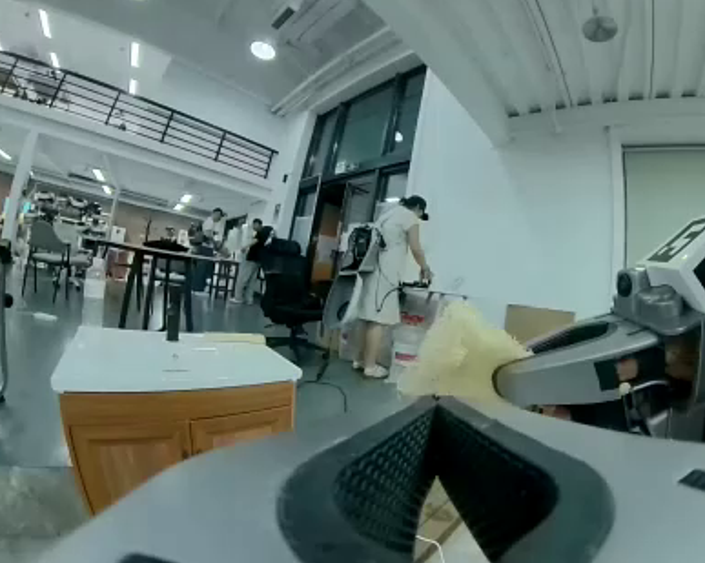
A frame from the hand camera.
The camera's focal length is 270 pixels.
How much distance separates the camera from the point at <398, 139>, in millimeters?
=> It's 4132 mm away.
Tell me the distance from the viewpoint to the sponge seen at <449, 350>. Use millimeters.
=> Approximately 171 mm.
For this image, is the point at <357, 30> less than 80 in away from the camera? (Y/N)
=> N
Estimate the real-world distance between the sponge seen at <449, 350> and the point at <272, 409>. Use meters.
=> About 0.731 m.
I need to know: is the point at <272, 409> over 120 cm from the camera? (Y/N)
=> N
